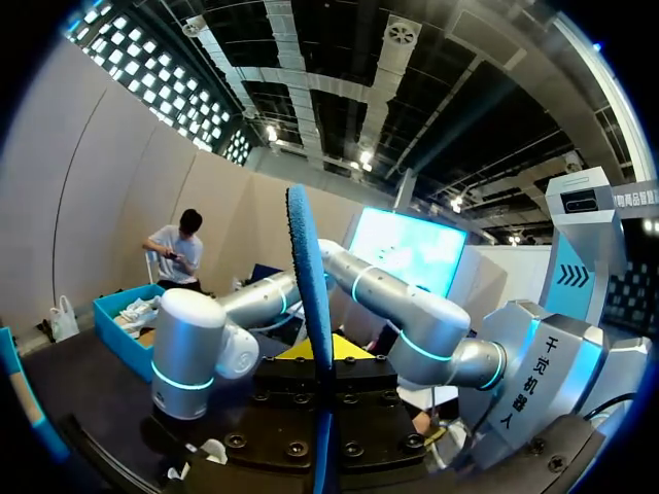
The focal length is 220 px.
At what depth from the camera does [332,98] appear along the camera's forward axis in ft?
13.563

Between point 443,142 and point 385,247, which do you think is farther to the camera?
point 443,142

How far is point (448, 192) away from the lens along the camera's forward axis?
6141 millimetres

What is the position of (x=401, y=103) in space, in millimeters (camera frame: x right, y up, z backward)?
(1552, 3136, -3636)

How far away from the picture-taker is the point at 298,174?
7190 millimetres

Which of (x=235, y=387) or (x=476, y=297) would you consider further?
(x=476, y=297)

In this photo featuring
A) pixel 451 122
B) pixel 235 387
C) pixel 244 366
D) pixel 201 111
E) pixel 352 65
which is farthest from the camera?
pixel 201 111

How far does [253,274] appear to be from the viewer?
181.6 centimetres

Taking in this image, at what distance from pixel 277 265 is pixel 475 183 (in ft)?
19.142

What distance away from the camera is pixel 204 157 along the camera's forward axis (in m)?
2.155

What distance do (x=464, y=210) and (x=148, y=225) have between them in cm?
837.5

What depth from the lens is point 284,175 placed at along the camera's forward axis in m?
7.195

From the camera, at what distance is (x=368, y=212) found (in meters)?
2.118

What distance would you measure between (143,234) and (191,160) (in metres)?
1.017

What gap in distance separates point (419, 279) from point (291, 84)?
450.7cm

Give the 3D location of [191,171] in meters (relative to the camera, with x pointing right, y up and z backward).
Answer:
(-1.615, 0.951, -2.083)

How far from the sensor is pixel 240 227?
261.9cm

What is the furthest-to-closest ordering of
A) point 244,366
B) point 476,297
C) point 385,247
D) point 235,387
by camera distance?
point 476,297 → point 385,247 → point 235,387 → point 244,366

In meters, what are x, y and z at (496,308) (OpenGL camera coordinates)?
(2.257, -0.754, -2.189)

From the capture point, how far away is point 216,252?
2.593m

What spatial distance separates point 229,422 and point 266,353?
48.3cm

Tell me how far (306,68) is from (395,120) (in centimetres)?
241.0
